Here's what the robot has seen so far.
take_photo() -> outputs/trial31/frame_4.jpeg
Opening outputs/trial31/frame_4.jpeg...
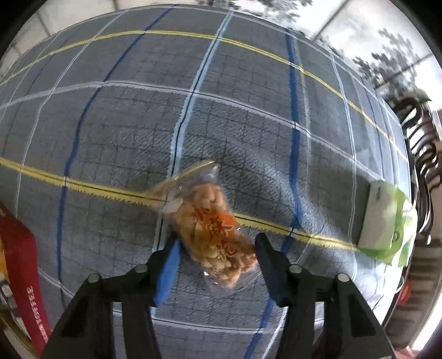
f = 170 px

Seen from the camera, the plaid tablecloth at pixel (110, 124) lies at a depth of 121 mm.
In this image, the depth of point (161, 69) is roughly 135 mm.
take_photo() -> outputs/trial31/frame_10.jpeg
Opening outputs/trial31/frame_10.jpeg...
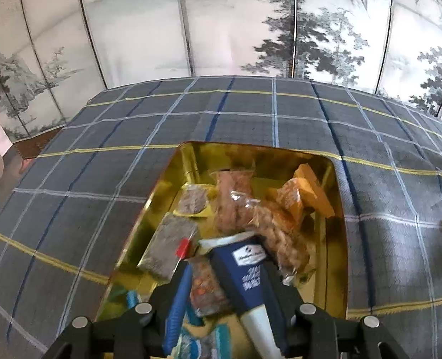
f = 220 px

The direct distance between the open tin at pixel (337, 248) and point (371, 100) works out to 503 mm.
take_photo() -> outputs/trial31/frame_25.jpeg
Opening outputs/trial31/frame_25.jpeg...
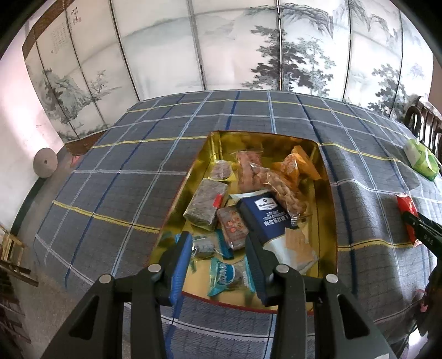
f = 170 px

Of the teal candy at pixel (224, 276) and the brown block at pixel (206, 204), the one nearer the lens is the teal candy.
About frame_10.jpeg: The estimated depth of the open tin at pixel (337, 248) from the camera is 164 mm.
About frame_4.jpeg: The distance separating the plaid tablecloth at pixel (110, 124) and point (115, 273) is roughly 129 mm.
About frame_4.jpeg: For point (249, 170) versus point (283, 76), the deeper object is point (283, 76).
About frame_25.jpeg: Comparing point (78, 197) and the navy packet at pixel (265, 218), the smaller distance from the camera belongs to the navy packet at pixel (265, 218).
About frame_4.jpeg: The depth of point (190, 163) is 129 mm.
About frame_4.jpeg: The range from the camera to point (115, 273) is 111 mm.
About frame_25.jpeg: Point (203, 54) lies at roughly 777 mm from the camera.
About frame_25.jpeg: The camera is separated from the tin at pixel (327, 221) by 162 mm.
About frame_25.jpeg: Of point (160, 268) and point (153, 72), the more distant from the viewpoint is point (153, 72).
